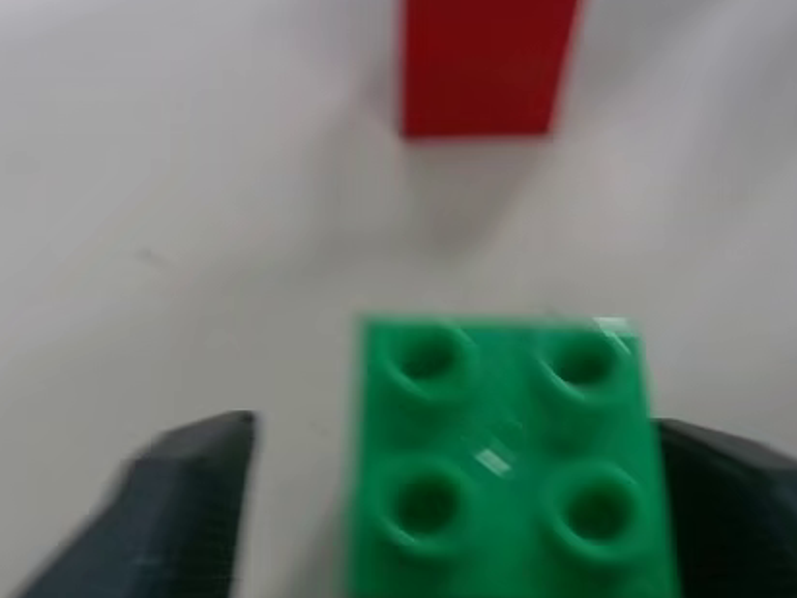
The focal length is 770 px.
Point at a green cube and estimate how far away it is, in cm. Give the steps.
Pixel: (500, 488)
Opposite edges: (353, 492), (664, 495)
Span in the image = sqrt((664 - 353)^2 + (495 - 492)^2) = 311 px
Real span: about 3.2 cm
Distance from the camera = focal length * real span / span in the image = 770 * 3.2 / 311 = 7.9 cm
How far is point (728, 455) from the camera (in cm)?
8.5
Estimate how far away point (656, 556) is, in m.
0.076
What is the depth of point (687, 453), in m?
0.092
